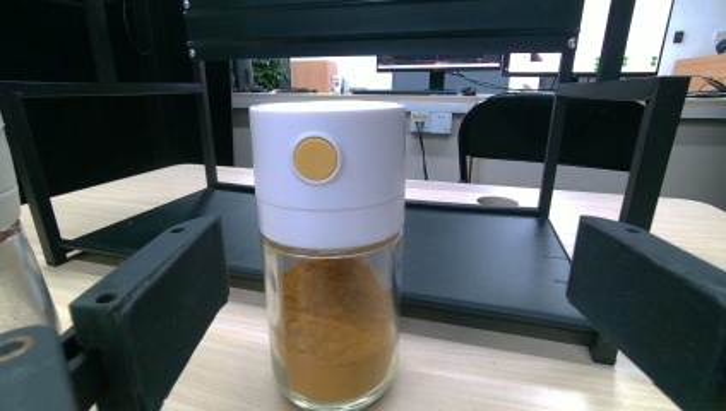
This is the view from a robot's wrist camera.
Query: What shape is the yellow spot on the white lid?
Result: The yellow spot is round.
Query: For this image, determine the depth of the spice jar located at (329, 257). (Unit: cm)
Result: ~14.9 centimeters
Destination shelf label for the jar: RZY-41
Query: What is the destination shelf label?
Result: The destination shelf label is RZY-41.
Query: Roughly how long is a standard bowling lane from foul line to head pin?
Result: It is about 18 metres, or 60 feet, long.
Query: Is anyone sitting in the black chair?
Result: No, it's empty.
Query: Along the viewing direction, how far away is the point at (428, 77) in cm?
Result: ~197.2 centimeters
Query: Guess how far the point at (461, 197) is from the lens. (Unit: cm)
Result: ~52.4 centimeters
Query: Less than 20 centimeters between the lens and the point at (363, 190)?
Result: yes
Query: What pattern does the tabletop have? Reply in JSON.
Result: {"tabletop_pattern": "light wood grain"}
